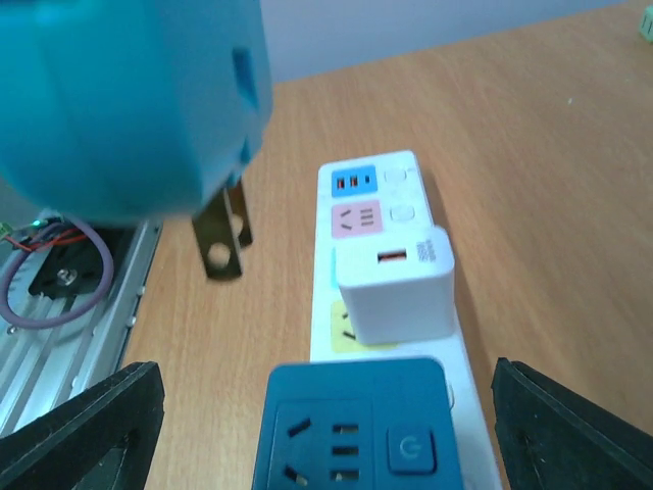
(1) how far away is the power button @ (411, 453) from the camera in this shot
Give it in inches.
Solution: Somewhere near 4.3 inches.
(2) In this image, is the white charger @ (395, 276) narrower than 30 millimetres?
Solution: nope
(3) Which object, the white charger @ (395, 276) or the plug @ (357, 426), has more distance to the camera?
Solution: Probably the white charger.
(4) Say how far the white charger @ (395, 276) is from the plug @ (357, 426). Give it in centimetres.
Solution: About 6.6 centimetres apart.
